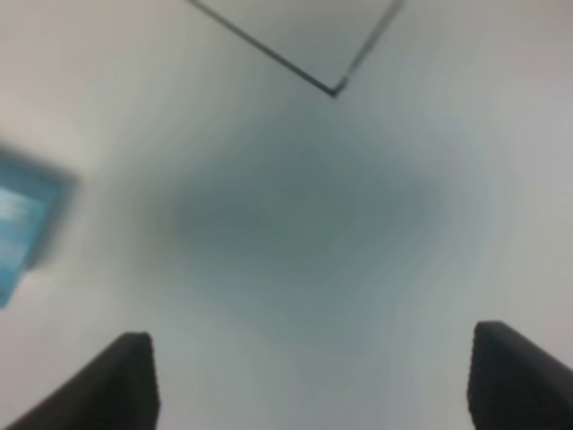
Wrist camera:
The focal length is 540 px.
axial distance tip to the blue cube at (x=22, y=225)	3.3 in
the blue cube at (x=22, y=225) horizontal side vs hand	left
